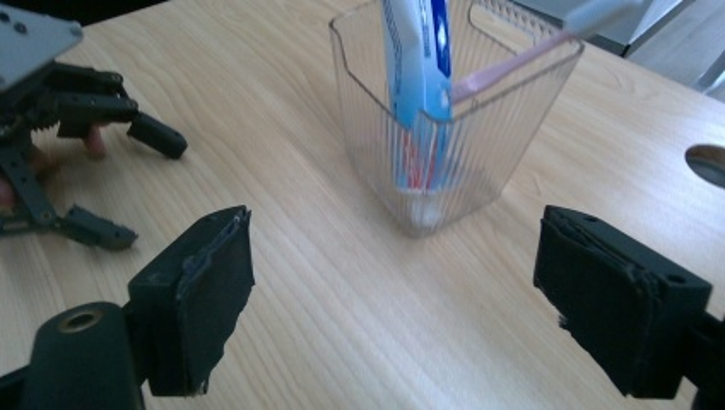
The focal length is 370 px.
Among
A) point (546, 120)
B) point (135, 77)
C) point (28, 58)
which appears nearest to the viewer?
point (28, 58)

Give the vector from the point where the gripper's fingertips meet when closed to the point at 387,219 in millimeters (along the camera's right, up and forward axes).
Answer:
(9, -4, 148)

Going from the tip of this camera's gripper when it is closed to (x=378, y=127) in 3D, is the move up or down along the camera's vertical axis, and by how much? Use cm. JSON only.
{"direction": "up", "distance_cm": 5.2}

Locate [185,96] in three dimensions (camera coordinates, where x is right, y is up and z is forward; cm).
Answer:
(-16.6, 10.2, 34.9)

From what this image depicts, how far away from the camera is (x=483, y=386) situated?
19.4 cm

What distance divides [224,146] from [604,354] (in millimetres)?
295

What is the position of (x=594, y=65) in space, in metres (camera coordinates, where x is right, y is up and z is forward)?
(0.232, 0.139, 0.369)

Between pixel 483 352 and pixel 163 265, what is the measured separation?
186mm

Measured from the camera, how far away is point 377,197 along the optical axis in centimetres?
27.2

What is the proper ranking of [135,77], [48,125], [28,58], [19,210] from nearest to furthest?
[28,58]
[19,210]
[48,125]
[135,77]

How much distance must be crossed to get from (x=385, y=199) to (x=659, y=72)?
5.212 feet

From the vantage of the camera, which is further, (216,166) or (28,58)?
(216,166)

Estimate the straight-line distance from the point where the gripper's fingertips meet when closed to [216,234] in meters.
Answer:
0.052

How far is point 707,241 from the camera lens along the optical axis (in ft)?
0.807

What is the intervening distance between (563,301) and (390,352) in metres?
0.137

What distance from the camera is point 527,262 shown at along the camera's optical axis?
23.8 centimetres

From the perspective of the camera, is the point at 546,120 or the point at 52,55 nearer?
the point at 52,55

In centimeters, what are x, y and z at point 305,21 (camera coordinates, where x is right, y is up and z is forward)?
(-6.6, 21.3, 43.0)

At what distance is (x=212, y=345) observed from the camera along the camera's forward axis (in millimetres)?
74

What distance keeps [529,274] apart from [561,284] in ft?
0.527

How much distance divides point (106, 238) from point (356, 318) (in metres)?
0.160

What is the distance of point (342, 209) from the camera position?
0.873 feet

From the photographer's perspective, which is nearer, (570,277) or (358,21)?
(570,277)

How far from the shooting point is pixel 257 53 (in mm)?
391

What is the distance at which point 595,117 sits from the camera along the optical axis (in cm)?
32.2

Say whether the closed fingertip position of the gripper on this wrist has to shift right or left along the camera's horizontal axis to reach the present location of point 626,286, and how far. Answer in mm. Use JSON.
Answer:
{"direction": "right", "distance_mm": 40}

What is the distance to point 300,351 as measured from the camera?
0.207 metres
